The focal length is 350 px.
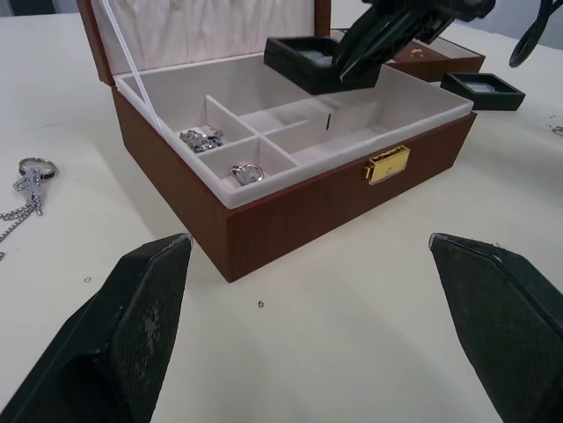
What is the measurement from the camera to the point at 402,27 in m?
0.24

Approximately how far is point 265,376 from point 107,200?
164 mm

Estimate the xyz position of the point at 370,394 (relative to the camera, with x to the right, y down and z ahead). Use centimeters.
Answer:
(3.9, 8.0, 15.1)

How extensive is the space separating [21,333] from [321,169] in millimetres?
170

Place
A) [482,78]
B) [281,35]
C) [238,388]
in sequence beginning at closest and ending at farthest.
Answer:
[238,388], [281,35], [482,78]

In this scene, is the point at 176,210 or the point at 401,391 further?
the point at 176,210

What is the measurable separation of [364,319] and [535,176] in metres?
0.23

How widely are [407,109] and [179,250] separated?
0.28 m

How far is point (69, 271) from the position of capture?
0.19 metres

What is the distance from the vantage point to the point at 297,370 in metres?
0.16

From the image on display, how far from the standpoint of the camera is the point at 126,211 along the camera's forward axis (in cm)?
23.3

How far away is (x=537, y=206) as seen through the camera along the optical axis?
26.6 centimetres

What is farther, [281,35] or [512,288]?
[281,35]

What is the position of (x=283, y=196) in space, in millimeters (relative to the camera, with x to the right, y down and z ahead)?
(1, -8, 179)

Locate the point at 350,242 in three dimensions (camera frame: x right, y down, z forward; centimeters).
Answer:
(4.4, 2.0, 22.4)

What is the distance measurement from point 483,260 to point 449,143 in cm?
22.4

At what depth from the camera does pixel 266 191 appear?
0.570 ft

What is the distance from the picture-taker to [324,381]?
6.10 inches

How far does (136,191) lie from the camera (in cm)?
24.9

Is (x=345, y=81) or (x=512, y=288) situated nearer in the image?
(x=512, y=288)

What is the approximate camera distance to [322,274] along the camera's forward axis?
20.3 centimetres

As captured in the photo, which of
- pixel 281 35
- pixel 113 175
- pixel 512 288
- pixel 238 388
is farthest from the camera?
pixel 281 35

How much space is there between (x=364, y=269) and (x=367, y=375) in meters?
0.07
